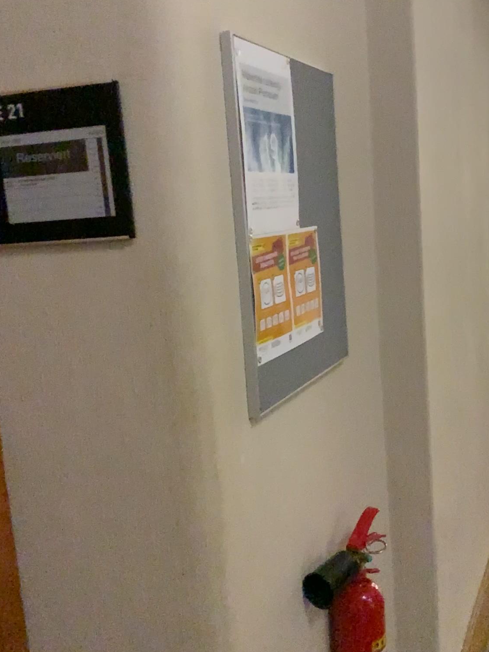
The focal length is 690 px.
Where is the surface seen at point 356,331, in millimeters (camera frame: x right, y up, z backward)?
(265, -13, -1625)

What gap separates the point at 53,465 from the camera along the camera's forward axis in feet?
3.47

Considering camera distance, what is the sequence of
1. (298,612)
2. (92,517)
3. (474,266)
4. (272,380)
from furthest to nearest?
(474,266), (298,612), (272,380), (92,517)

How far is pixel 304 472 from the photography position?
134 cm

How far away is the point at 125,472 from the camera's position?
1.03 m

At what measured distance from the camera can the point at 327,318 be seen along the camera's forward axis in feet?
4.55

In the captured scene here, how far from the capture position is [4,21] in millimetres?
948

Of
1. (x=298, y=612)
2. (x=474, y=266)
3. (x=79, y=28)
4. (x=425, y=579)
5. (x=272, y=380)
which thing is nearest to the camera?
(x=79, y=28)

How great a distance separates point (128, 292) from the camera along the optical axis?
979 millimetres

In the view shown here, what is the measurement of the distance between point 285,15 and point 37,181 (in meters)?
0.59

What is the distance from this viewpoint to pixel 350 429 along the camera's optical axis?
1545 mm

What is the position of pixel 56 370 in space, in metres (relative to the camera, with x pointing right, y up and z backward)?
(-0.28, -0.07, -1.03)

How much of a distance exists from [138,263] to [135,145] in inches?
6.3

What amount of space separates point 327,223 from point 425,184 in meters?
0.55

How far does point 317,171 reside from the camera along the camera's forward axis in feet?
4.42

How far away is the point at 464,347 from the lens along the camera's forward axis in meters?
2.16

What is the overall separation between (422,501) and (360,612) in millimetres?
533

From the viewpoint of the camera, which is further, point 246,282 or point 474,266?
point 474,266

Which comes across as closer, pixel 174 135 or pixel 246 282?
pixel 174 135

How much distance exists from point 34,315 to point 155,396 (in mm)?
217

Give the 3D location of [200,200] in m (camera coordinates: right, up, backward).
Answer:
(-0.06, 0.18, -0.98)

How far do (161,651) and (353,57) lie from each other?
1.29m

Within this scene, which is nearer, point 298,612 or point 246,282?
point 246,282
